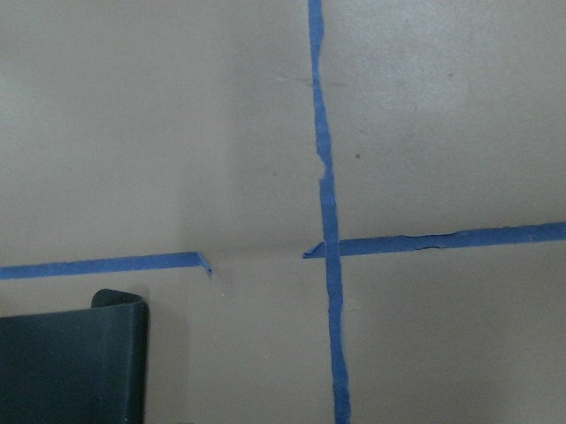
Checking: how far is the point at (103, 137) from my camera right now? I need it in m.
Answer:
0.306 m.
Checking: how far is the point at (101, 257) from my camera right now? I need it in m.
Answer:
0.294 m.
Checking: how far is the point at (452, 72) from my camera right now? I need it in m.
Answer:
0.254 m.
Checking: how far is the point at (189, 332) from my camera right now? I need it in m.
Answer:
0.272 m.
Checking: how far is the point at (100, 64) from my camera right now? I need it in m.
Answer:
0.315 m.
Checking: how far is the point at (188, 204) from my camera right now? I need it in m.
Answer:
0.284 m.
